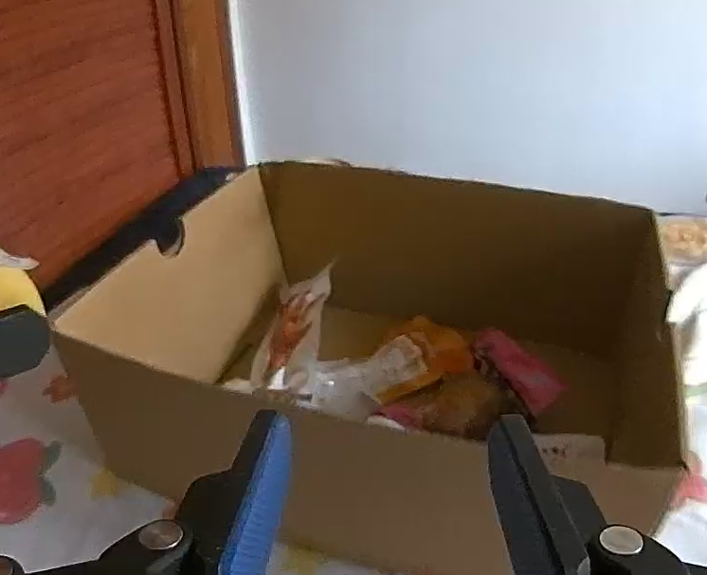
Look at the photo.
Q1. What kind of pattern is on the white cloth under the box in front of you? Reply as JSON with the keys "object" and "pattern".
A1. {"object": "white cloth", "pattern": "colourful printed shapes, including red fruit-like ones with green leaves"}

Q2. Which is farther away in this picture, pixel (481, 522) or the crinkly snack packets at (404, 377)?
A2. The crinkly snack packets at (404, 377).

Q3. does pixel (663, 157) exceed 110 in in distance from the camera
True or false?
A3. false

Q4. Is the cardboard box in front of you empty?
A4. No, it isn't.

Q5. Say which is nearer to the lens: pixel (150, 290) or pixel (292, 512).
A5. It's pixel (292, 512).

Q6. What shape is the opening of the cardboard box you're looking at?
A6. The box's opening is rectangular.

